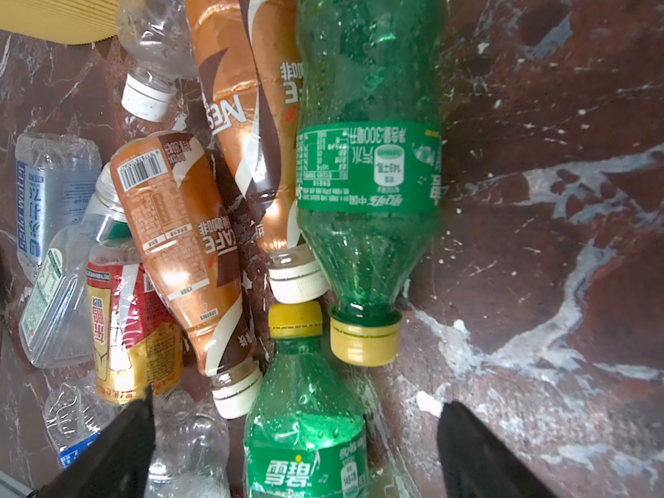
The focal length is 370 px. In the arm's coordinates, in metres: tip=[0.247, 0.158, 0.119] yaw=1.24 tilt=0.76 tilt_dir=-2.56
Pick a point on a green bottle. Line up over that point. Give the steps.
Green bottle: pixel (371, 10)
Going straight down, the gripper lands at: (391, 333)
Offset right in the picture ~ -0.002 m
Offset up in the picture ~ 0.118 m
Picture right, in the arm's axes = (cos(yaw), sin(yaw)) = (cos(1.24), sin(1.24)) = (0.325, 0.946)
Picture up, in the arm's axes = (-sin(yaw), cos(yaw)) = (-0.946, 0.325)
Move = offset right * picture right + offset up * picture up = -0.002 * (0.325, 0.946) + 0.118 * (-0.946, 0.325) = (-0.112, 0.036) m
Target = tip + move = (0.247, 0.158) + (-0.112, 0.036) = (0.135, 0.194) m
Length of the move = sqrt((-0.112)**2 + 0.036**2) = 0.118 m
Already lined up (within 0.02 m)? 0.118 >= 0.02, so no
